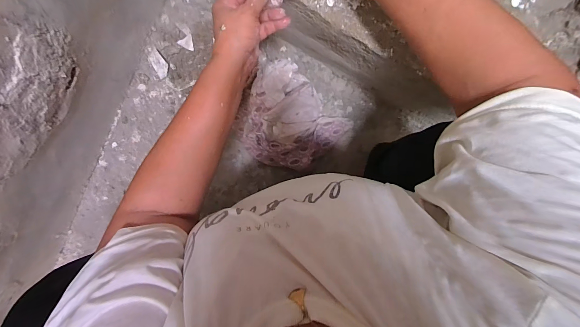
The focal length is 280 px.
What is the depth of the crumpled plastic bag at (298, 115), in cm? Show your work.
Edges: (260, 66), (336, 144)
Physical size ≈ 22.9 cm
Size in pixels = sqrt((336 - 260)^2 + (144 - 66)^2) = 109 px
Distance from the camera = focal length * physical size / size in pixels = 280 * 22.9 / 109 = 58.8 cm
